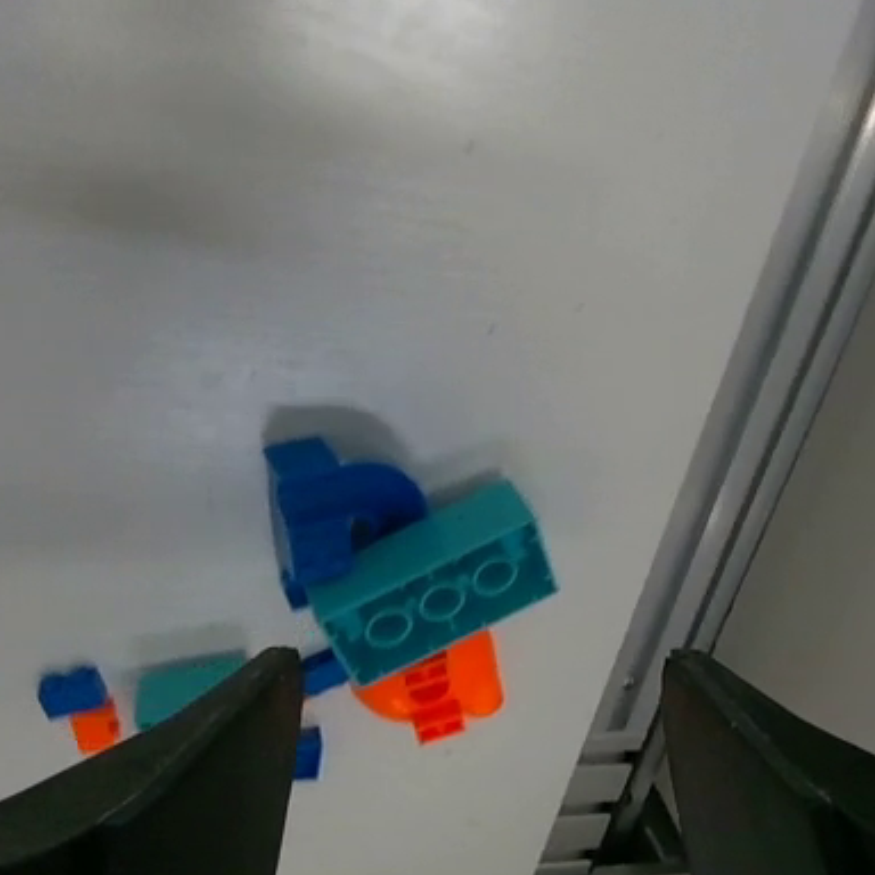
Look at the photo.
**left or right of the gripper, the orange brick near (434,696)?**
left

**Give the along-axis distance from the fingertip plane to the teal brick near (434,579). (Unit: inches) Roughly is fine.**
It's 3 inches.

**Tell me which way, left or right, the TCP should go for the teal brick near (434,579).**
Left!

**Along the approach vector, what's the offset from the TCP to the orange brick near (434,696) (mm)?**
Still 63 millimeters.

